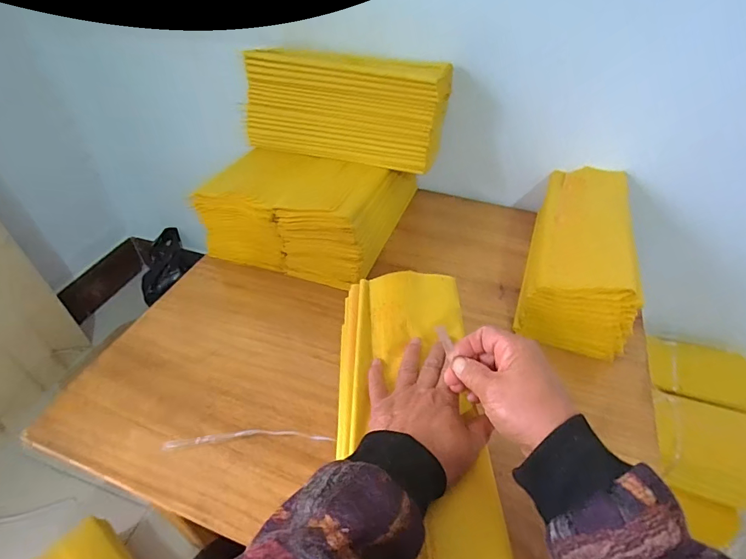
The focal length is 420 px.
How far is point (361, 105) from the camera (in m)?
0.668
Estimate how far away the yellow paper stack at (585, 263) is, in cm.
63.9
